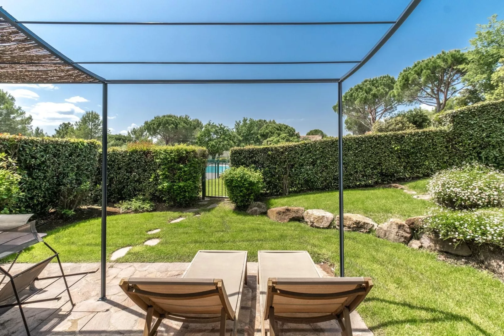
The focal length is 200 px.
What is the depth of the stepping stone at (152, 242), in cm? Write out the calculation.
Edge pixels: (143, 244), (160, 240)
Actual size ≈ 34.4 cm
Size in the image = √((160 - 143)² + (244 - 240)²) = 17 px
Depth = focal length · actual size / size in the image = 200 · 34.4 / 17 = 404.7 cm
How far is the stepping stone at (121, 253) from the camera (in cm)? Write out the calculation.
Edge pixels: (110, 257), (131, 248)
Actual size ≈ 42.5 cm
Size in the image = √((131 - 110)² + (257 - 248)²) = 23 px
Depth = focal length · actual size / size in the image = 200 · 42.5 / 23 = 369.6 cm
